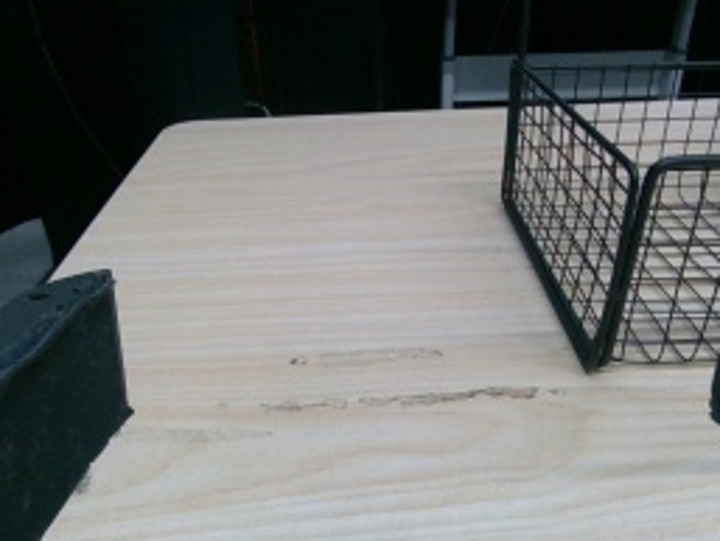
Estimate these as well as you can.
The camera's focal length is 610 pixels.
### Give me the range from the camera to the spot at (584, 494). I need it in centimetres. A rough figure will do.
It's about 18 centimetres away.

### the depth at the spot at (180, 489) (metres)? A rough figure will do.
Estimated at 0.19 metres.

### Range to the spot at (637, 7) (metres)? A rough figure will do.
Close to 1.72 metres.

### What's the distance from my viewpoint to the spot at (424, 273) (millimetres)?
It's roughly 286 millimetres from the lens.

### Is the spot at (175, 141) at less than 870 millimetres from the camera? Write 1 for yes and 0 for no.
1

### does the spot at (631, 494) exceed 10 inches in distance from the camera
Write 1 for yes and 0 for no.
0

